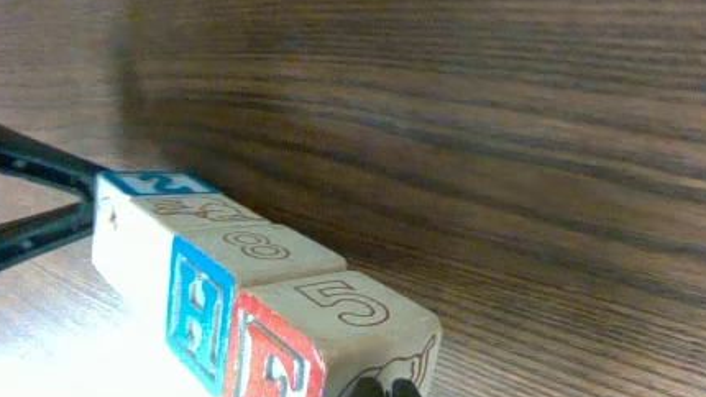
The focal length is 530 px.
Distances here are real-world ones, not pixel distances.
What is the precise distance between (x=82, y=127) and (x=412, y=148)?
0.17 metres

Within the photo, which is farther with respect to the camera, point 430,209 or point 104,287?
point 104,287

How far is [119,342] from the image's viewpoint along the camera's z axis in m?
0.24

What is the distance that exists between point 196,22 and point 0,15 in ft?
0.54

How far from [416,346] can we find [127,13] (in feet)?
0.60

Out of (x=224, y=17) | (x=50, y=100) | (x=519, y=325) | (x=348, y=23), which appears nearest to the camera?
(x=519, y=325)

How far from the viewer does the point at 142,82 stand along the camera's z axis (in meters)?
0.21

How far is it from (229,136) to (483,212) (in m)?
0.10

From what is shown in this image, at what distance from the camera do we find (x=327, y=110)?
6.17 inches

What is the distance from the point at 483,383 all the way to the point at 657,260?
0.170 feet

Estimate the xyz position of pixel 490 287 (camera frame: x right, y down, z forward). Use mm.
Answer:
(34, 22, 128)

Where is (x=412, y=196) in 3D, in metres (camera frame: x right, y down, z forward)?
(0.016, -0.001, 0.140)

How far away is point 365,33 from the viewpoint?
14.7 cm

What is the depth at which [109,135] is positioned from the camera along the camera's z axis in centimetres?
23.0

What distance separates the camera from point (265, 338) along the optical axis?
103mm

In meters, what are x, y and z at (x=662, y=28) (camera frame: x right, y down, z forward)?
(0.061, -0.034, 0.103)

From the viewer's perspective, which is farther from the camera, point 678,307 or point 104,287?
point 104,287

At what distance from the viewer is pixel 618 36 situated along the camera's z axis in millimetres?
107

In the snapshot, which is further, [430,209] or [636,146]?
[430,209]

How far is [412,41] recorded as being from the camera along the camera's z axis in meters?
0.14

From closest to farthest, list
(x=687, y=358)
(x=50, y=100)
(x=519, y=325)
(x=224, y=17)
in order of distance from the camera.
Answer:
(x=687, y=358)
(x=519, y=325)
(x=224, y=17)
(x=50, y=100)

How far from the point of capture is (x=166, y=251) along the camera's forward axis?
0.14 m
